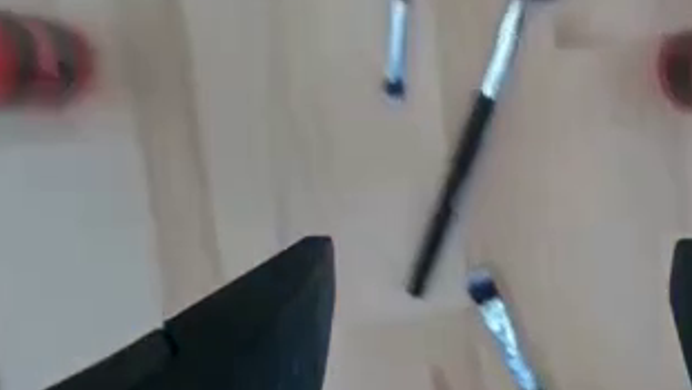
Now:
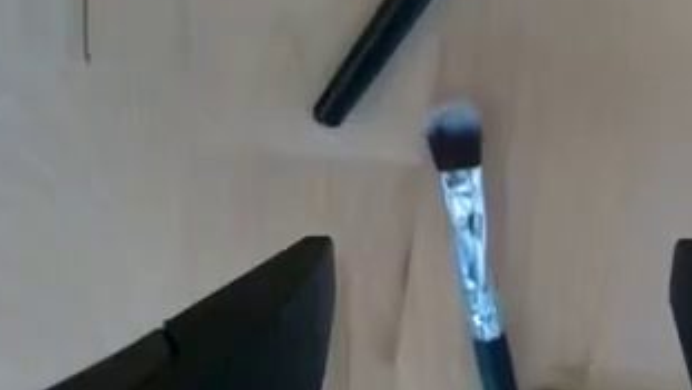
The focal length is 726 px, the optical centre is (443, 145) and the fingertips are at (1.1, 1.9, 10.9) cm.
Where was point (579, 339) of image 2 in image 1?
[588, 382]
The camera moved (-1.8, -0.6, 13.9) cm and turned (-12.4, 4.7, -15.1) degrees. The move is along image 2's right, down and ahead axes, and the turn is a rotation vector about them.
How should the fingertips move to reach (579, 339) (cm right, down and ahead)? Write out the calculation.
In image 1: (588, 382)
Lens distortion: small
Without the rotation = (588, 382) rotated by (12.4, -4.7, 15.1) degrees = (479, 237)
Shift in y = 237 - 339 = -102 px
Pixels from centre = 237 - 145 = 92 px
Depth = (focal length * move down - pixels from centre * move ahead) / shift = (726 * (-0.6) - 92 * 13.9) / (-102) = (-435.6 - 1278.8) / (-102) = -1714.4 / (-102) = 16.8 cm
Right of the camera = (x - centre x) * depth / focal length = (579 - 443) * 16.8 / 726 = 3.1 cm
Down from the camera = (y - centre y) * depth / focal length = (339 - 145) * 16.8 / 726 = 4.5 cm
Offset = (right, down, depth) - fingertips = (3.1, 4.5, 16.8) - (1.1, 1.9, 10.9) = (2.0, 2.6, 5.9) cm
Is that point where the fingertips would close? no
